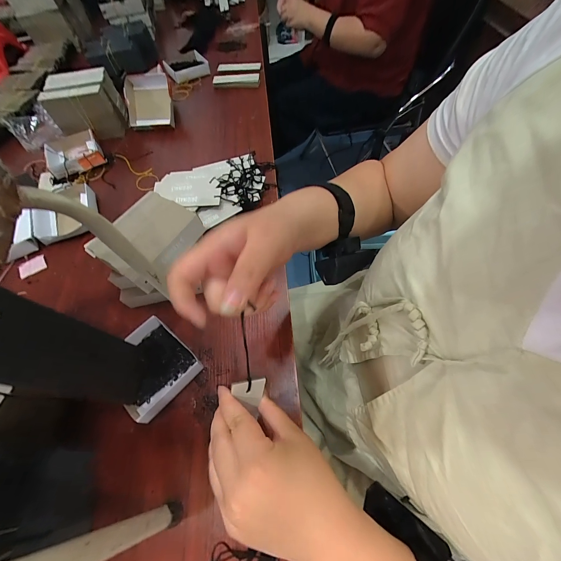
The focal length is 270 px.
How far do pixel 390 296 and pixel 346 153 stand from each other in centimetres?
135.4

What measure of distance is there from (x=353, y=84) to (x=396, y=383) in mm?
1081

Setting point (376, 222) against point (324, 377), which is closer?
point (376, 222)

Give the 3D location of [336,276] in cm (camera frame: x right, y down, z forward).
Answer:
(6.2, -0.5, 29.5)

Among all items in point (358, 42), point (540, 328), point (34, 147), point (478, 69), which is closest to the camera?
point (540, 328)

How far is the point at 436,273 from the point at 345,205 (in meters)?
0.126

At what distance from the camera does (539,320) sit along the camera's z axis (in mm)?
144

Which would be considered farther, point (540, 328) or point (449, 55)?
point (449, 55)

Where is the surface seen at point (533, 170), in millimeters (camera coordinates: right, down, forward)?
(148, -64, 156)

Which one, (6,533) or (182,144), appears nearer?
(6,533)

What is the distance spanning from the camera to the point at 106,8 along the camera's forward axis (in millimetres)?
889

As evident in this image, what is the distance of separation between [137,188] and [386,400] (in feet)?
2.007

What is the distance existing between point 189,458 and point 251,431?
188 mm

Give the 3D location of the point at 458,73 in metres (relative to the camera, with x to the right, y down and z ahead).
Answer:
(0.651, -0.758, 0.973)

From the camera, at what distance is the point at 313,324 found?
53.5 cm

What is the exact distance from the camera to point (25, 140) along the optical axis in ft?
2.142

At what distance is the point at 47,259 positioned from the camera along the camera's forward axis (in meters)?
0.490

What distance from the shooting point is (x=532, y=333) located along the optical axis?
14.5cm

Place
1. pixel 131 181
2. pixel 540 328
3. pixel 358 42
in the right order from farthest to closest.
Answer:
pixel 358 42, pixel 131 181, pixel 540 328

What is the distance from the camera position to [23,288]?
1.510ft

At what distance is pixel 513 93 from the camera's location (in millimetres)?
171

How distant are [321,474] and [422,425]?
0.082 m

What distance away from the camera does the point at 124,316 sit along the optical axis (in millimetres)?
428
